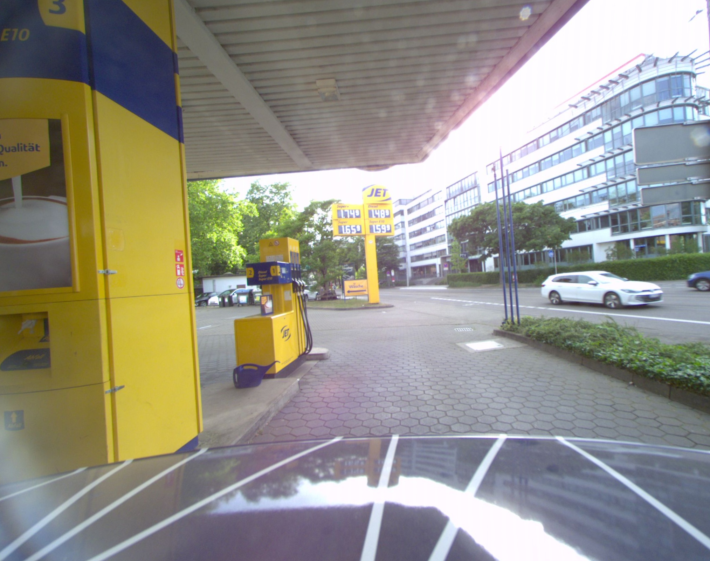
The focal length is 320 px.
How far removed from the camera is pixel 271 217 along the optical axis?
59.0 m

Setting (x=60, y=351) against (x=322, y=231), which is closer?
(x=60, y=351)

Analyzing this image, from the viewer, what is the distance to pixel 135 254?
249cm

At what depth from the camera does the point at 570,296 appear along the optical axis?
42.7 feet

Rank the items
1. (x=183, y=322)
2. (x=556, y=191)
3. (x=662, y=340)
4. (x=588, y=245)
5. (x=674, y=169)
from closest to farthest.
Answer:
(x=183, y=322), (x=674, y=169), (x=662, y=340), (x=588, y=245), (x=556, y=191)

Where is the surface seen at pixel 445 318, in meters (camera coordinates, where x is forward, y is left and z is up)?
(13.34, -3.95, -1.64)

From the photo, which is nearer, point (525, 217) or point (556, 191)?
point (525, 217)

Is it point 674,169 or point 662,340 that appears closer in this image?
point 674,169

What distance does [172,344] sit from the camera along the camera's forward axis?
2.78m

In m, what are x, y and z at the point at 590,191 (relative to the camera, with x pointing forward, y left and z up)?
(33.73, -27.61, 10.39)

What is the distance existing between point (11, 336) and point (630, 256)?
38464mm

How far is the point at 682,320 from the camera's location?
8610 millimetres

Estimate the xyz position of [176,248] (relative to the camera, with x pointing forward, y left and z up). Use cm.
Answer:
(285, 145, 27)

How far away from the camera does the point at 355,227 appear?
20.7 meters

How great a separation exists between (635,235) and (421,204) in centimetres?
4917

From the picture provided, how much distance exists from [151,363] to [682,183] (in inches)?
343

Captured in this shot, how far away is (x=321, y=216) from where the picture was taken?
28535 millimetres

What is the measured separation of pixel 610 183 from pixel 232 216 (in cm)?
4489

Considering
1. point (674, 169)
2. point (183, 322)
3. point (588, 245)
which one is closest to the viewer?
point (183, 322)

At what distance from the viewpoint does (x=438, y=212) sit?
222 feet

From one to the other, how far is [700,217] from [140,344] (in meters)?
42.9

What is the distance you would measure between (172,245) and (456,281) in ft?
161

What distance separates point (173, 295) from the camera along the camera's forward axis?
112 inches
